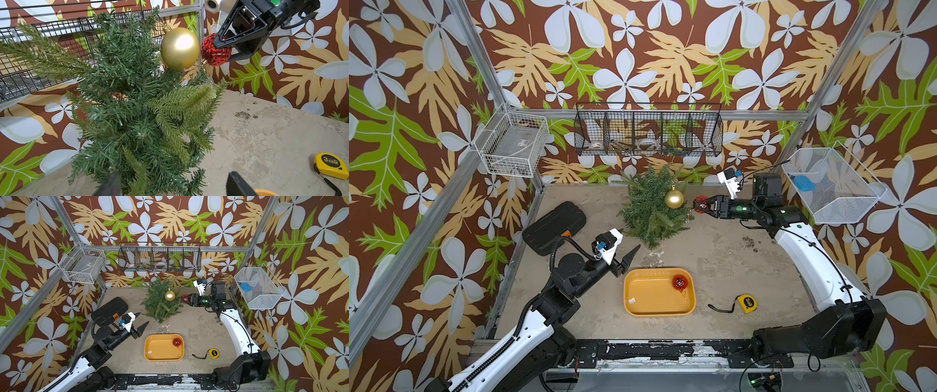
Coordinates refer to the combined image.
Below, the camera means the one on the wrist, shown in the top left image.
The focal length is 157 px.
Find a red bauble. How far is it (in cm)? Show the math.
Position in the image: (214, 53)
Edge pixels: (203, 40), (226, 61)
Size in the image = √((226 - 203)² + (61 - 40)²) = 31 px
Real size ≈ 5.4 cm
Depth = focal length × real size / size in the image = 157 × 5.4 / 31 = 27.3 cm
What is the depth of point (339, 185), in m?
0.361
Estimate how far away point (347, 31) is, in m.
0.485
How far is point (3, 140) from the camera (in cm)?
43.8
